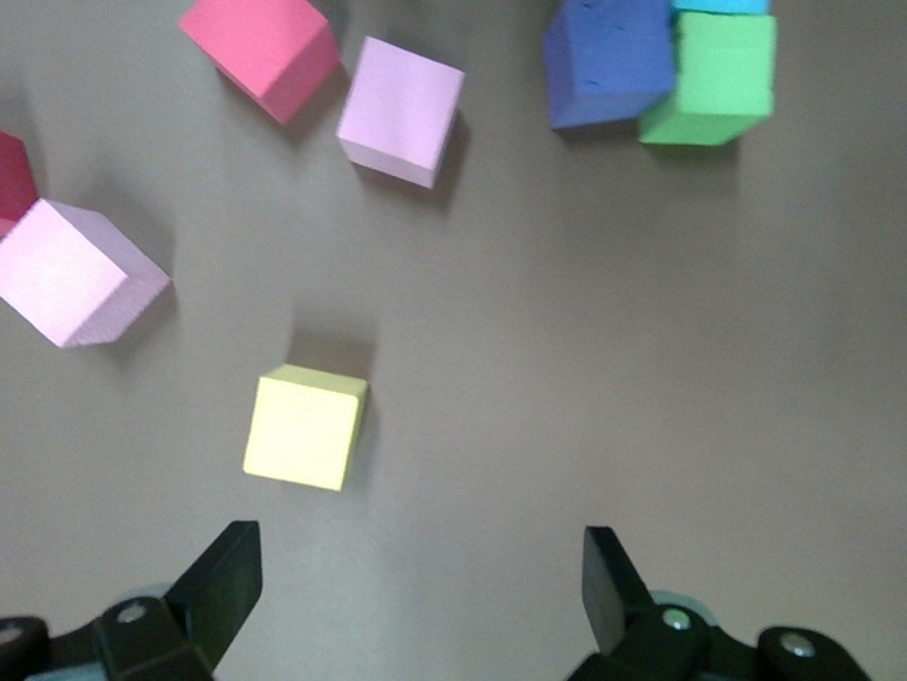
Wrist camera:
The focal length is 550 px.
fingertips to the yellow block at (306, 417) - 0.19 m.
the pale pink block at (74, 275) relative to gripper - Left: 0.21 m, up: 0.09 m, forward: 0.16 m.
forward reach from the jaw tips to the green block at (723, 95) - 0.19 m.
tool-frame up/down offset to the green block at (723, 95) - Up: 0.20 m.
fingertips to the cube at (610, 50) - Right: 0.10 m, up: 0.23 m, forward: 0.18 m.
